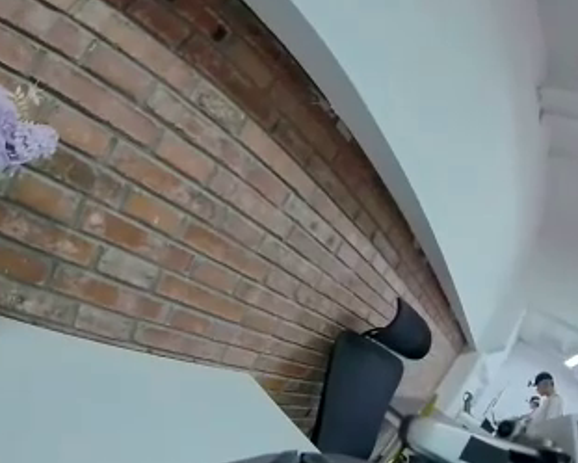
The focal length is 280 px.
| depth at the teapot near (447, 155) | not in the image |
| the spot at pixel (517, 95) camera range | 47 in |
| distance between the spot at pixel (175, 233) and the brick wall near (132, 192) | 4 in |
